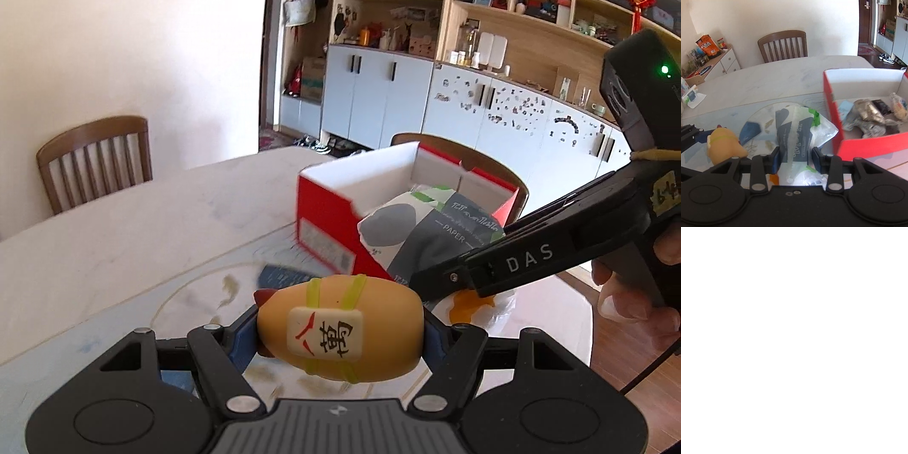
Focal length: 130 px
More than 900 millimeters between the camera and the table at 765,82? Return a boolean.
False
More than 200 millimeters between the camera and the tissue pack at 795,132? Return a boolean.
False
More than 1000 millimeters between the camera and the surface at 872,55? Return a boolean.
True
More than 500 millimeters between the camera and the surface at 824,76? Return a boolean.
False
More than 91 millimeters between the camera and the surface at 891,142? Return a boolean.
True
